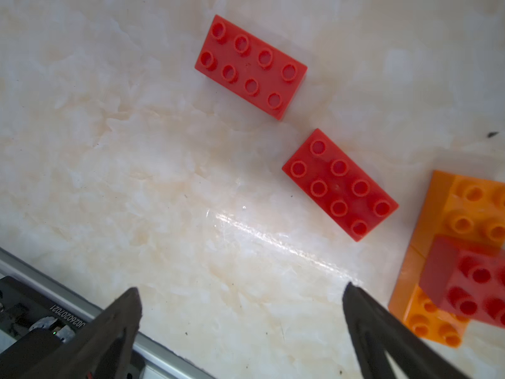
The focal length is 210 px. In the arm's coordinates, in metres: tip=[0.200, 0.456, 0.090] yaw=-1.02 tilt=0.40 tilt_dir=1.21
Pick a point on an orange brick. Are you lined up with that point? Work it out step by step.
Orange brick: pixel (472, 213)
Where the gripper would land: (269, 238)
Offset right in the image ≈ 0.113 m
Offset up in the image ≈ 0.033 m
Image right, in the arm's axes = (cos(yaw), sin(yaw)) = (cos(-1.02), sin(-1.02)) = (0.523, -0.852)
Image up, in the arm's axes = (-sin(yaw), cos(yaw)) = (0.852, 0.523)
Move = offset right × image right + offset up × image up = 0.113 × (0.523, -0.852) + 0.033 × (0.852, 0.523) = (0.087, -0.079) m
New position = tip + move = (0.200, 0.456) + (0.087, -0.079) = (0.287, 0.377) m
Distance to move = √(0.087² + (-0.079)²) = 0.118 m
Lined up (within 0.02 m)? 0.118 ≥ 0.02, so no
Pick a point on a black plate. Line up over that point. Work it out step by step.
Black plate: pixel (30, 305)
Where the gripper would land: (269, 238)
Offset right in the image ≈ -0.247 m
Offset up in the image ≈ -0.090 m
Image right, in the arm's axes = (cos(yaw), sin(yaw)) = (cos(-1.02), sin(-1.02)) = (0.523, -0.852)
Image up, in the arm's axes = (-sin(yaw), cos(yaw)) = (0.852, 0.523)
Move = offset right × image right + offset up × image up = -0.247 × (0.523, -0.852) + (-0.090) × (0.852, 0.523) = (-0.206, 0.163) m
New position = tip + move = (0.200, 0.456) + (-0.206, 0.163) = (-0.006, 0.619) m
Distance to move = √((-0.206)² + 0.163²) = 0.263 m
Lined up before moving (within 0.02 m)? 0.263 ≥ 0.02, so no
